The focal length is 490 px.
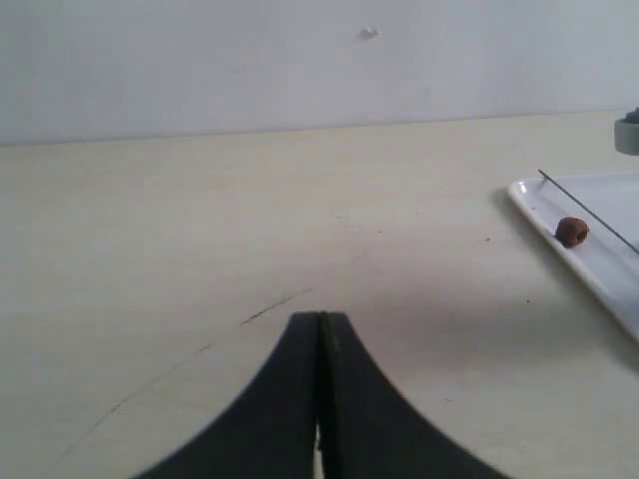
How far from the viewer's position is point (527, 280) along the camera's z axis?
413mm

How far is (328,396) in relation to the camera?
89 mm

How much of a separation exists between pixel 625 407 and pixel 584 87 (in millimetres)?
539

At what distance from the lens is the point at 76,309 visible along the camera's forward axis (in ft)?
1.30

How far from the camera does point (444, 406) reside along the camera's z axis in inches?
12.39

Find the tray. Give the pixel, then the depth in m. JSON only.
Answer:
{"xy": [598, 260], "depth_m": 0.432}

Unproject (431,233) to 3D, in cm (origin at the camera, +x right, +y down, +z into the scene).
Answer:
(11.0, 1.6, 47.4)

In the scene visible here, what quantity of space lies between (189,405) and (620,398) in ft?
0.91

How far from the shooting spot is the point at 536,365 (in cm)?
34.0

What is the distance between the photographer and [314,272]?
1.405ft

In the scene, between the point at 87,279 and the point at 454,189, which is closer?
the point at 87,279

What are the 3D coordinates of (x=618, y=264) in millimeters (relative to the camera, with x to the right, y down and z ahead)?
(258, 41, 426)

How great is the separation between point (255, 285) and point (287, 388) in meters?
0.34

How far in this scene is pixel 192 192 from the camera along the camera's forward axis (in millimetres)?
550

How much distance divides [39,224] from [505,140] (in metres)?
0.56

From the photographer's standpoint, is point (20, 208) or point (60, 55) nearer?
point (20, 208)

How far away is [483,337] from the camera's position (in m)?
0.36
